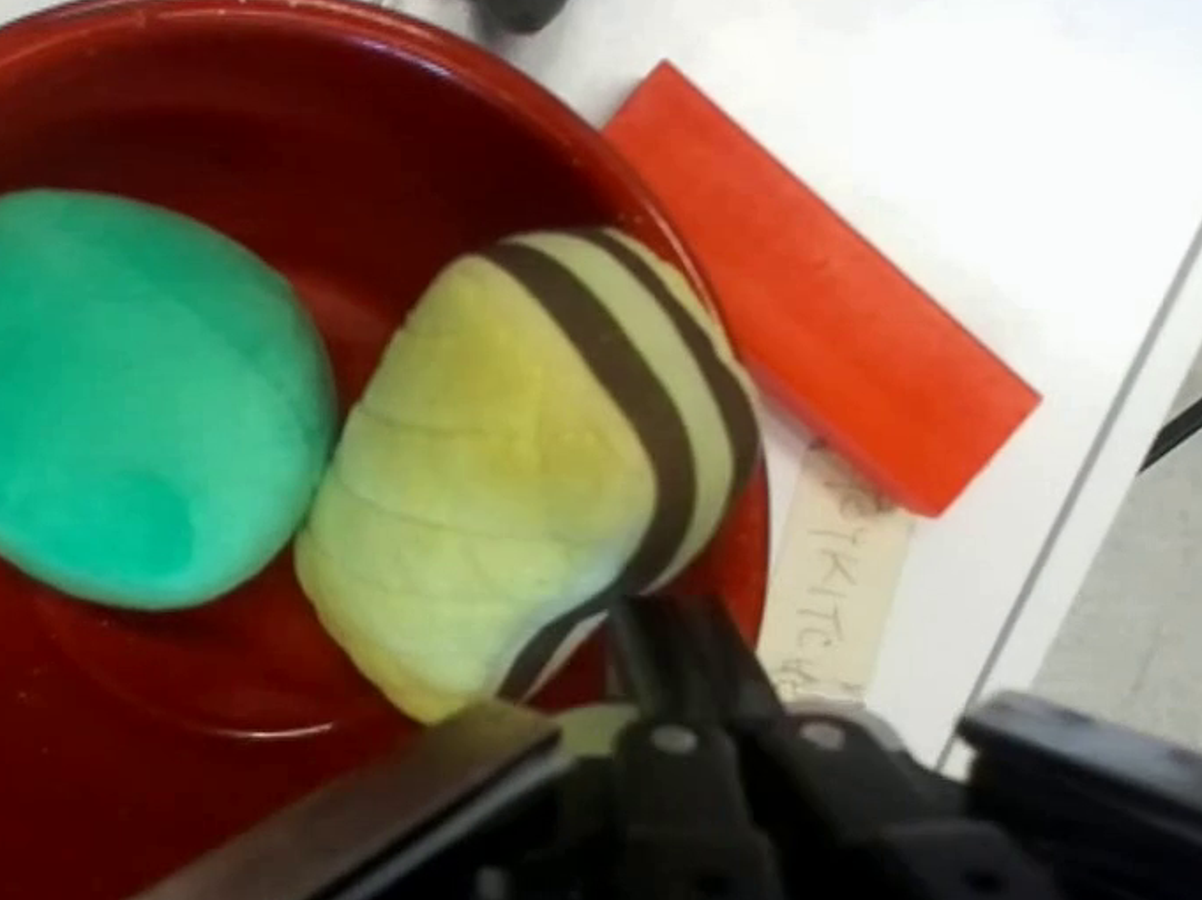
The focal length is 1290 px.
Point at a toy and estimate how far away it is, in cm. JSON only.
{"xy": [546, 465], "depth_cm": 16.0}
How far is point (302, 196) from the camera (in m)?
0.221
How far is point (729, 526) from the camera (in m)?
0.185
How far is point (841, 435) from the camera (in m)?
0.234
